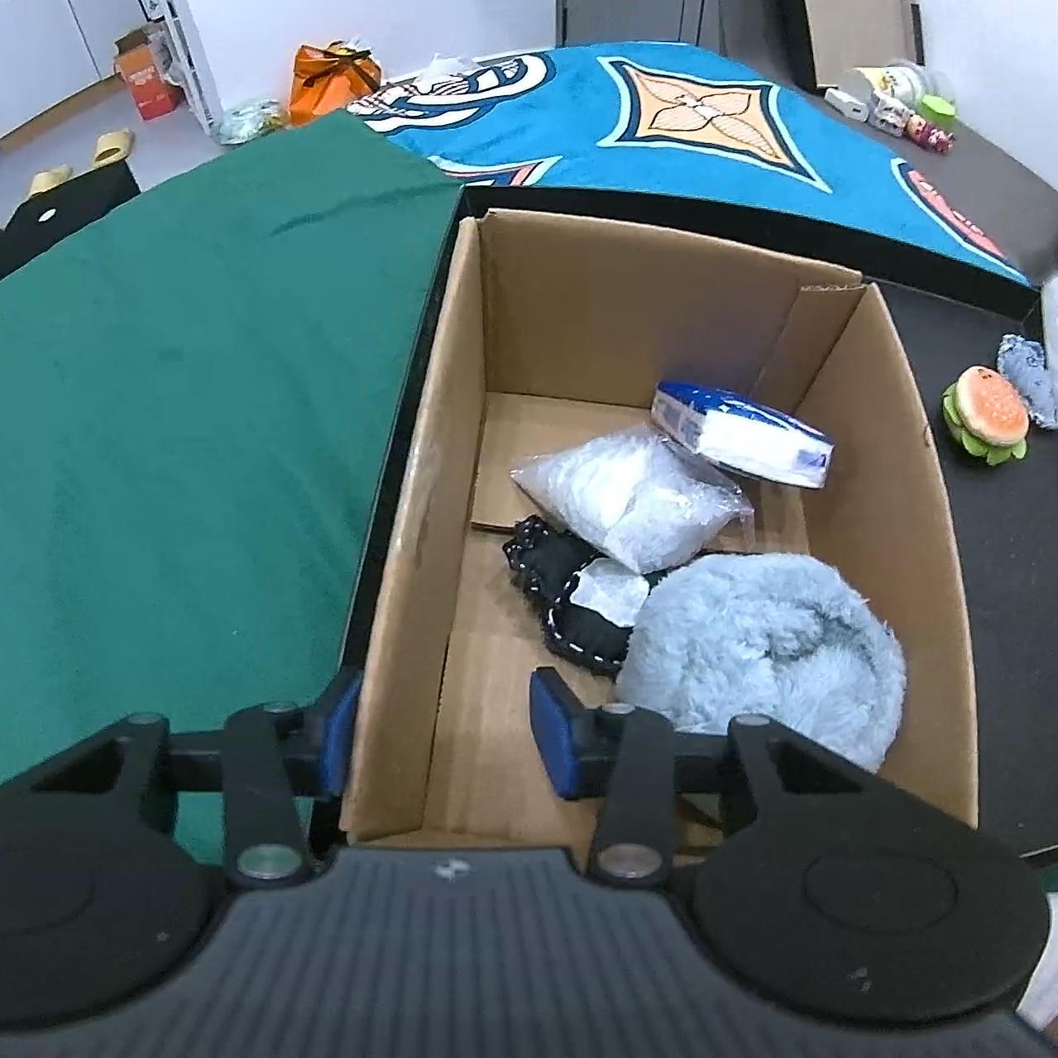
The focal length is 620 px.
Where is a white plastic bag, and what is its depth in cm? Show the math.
Location: (643, 500)
Opposite edges: (595, 546), (668, 437)
Size in the image = √((668 - 595)² + (546 - 437)²) = 131 px
Actual size ≈ 4.3 cm
Distance = focal length × actual size / size in the image = 620 × 4.3 / 131 = 20.4 cm
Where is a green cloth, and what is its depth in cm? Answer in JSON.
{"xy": [105, 500], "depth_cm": 28.2}
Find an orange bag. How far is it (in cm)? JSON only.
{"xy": [330, 78], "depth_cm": 97.5}
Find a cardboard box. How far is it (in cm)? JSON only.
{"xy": [564, 320], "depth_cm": 22.3}
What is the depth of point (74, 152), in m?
1.402
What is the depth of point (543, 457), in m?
0.227
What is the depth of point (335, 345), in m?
0.307
